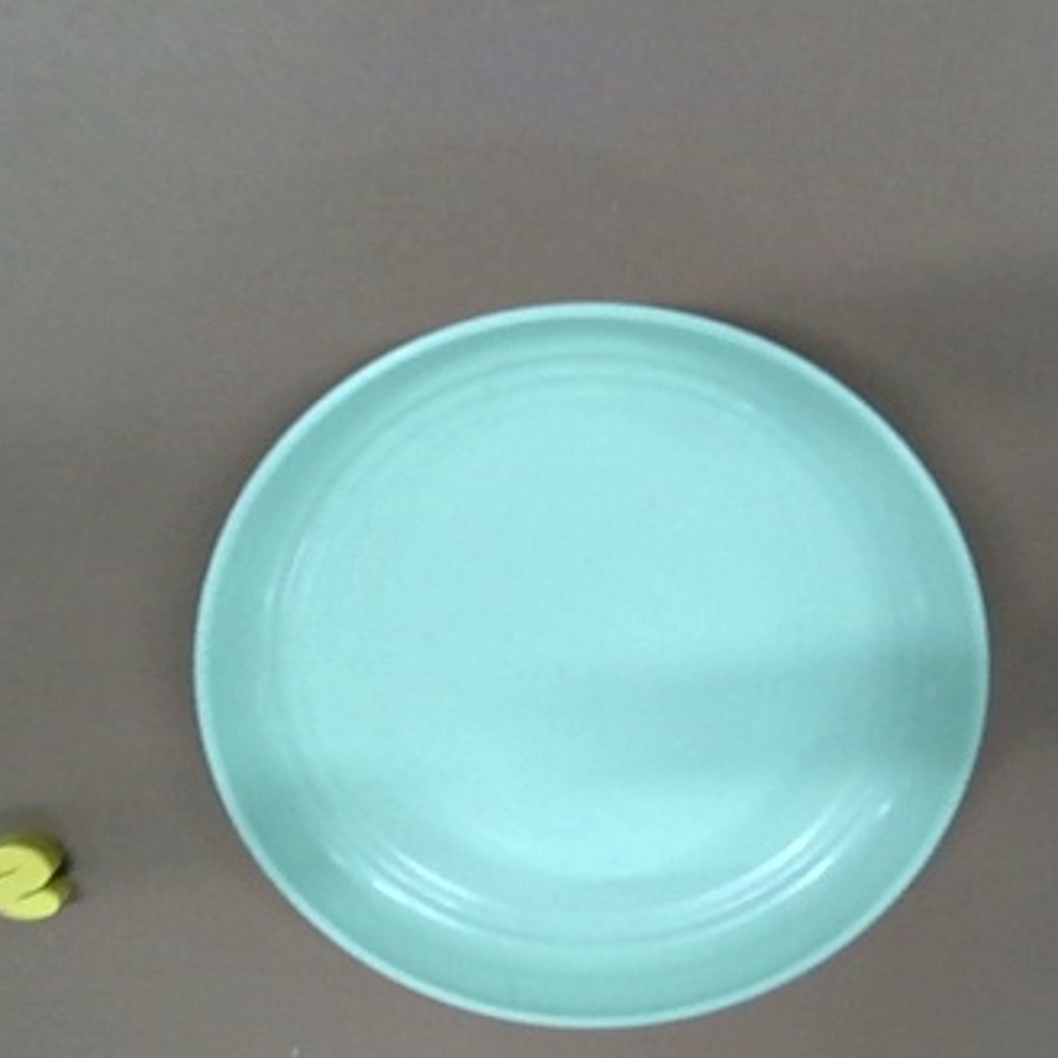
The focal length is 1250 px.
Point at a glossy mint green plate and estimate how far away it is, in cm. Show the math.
Pixel: (595, 617)
Opposite edges: (198, 666), (985, 666)
Apparent size = 985 − 198 = 787 px
Physical size ≈ 19.5 cm
Depth = focal length × physical size ÷ apparent size = 1250 × 19.5 ÷ 787 = 31.0 cm
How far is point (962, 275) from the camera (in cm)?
29.4
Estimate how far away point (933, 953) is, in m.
0.38
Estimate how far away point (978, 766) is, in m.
0.35
